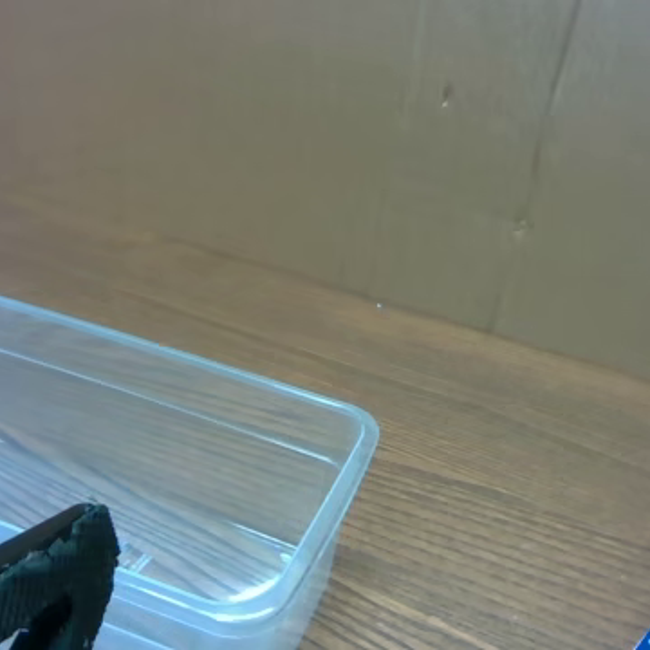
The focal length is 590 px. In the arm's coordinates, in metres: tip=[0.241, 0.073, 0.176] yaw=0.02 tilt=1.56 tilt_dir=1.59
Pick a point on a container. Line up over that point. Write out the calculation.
Container: at (2, 414)
Where the gripper would land: below the picture
Error right in the picture ~ -0.217 m
Error up in the picture ~ 0.235 m
Picture right, in the arm's axes = (cos(yaw), sin(yaw)) = (cos(0.02), sin(0.02)) = (1.000, 0.020)
Picture up, in the arm's axes = (-sin(yaw), cos(yaw)) = (-0.020, 1.000)
Move = error right * picture right + error up * picture up = -0.217 * (1.000, 0.020) + 0.235 * (-0.020, 1.000) = (-0.222, 0.231) m
Goal = tip + move = (0.241, 0.073) + (-0.222, 0.231) = (0.019, 0.304) m
Length of the move = sqrt((-0.222)**2 + 0.231**2) = 0.320 m
Lined up to begin with (within 0.02 m)? 0.320 >= 0.02, so no
